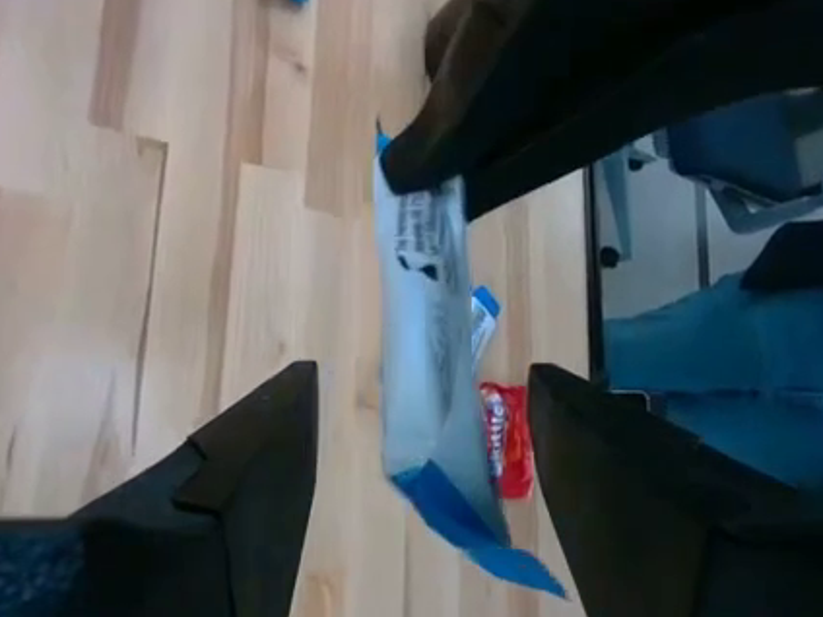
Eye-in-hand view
Give the vertical distance between the gripper's pointing direction and the red packet in the hand-mounted camera view. Report lengths in mm. Count up as positive.
Answer:
-177
Please report the left/right offset of the red packet from the gripper. Report lengths in mm. Positive means right.
Answer:
+85
distance from camera to the red packet (mm)?
Answer:
450
